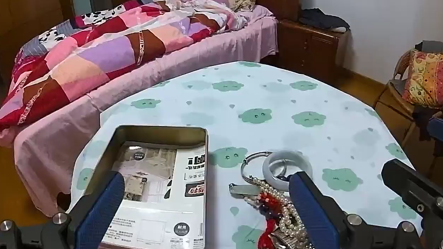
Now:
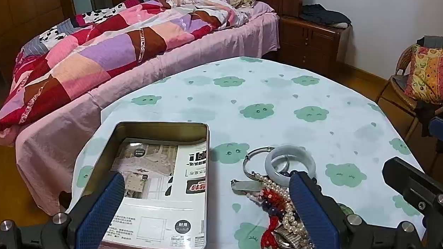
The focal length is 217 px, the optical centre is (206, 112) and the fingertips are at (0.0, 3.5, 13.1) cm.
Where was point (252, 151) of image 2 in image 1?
[250, 155]
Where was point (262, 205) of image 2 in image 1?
[260, 209]
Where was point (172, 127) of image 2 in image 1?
[172, 131]
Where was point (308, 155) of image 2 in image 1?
[305, 160]
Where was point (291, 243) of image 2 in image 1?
[287, 245]
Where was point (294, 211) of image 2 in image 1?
[290, 214]
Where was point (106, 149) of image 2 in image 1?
[106, 152]
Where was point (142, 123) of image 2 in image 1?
[142, 127]
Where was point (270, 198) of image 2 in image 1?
[267, 201]
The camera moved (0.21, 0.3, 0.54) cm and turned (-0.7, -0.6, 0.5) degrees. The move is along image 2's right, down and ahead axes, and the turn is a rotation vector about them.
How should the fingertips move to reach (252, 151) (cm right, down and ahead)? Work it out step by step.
In image 1: (250, 155)
Lens distortion: small
Corrected for the turn = (250, 155) rotated by (0.7, 0.6, -0.5) degrees = (253, 152)
Shift in x = 253 - 252 = 1 px, too small to triangulate
Estimated depth ~ 32.6 cm
Right of the camera ~ 7.2 cm
Down from the camera ~ 5.9 cm
Offset = (right, down, depth) - fingertips = (7.2, 5.9, 32.6) - (0.0, 3.5, 13.1) = (7.2, 2.4, 19.5) cm
Would closing now pinch that exact spot? no
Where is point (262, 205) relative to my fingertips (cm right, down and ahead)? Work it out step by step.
In image 1: (260, 209)
Lens distortion: too large to triangulate
Estimated depth ~ 25.0 cm
Right of the camera ~ 7.1 cm
Down from the camera ~ 11.7 cm
Offset = (right, down, depth) - fingertips = (7.1, 11.7, 25.0) - (0.0, 3.5, 13.1) = (7.1, 8.2, 11.9) cm
Would closing now pinch that exact spot? no
